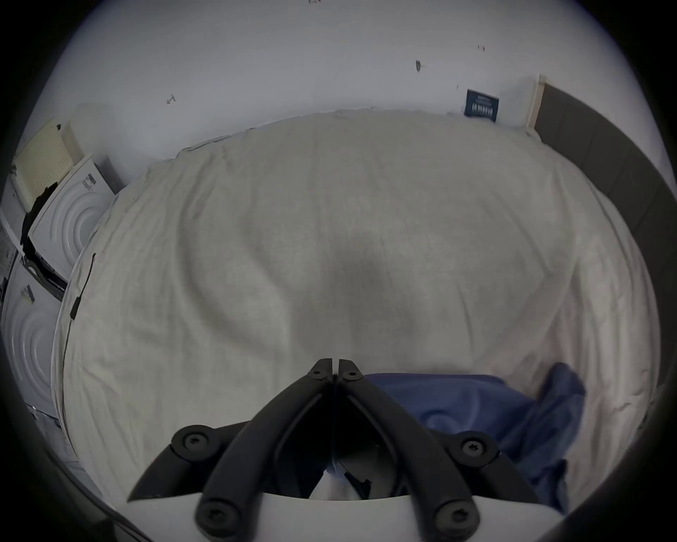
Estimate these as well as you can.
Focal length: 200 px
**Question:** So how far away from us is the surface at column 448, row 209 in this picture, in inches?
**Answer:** Estimated at 8 in.

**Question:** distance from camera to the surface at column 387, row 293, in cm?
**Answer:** The surface at column 387, row 293 sits about 17 cm away.

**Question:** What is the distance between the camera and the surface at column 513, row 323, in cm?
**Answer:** Its depth is about 14 cm.

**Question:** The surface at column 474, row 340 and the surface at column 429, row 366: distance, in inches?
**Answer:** About 2 in apart.

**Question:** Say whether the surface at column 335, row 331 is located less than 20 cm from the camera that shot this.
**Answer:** yes

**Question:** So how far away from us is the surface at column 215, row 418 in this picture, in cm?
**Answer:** It's about 12 cm away.

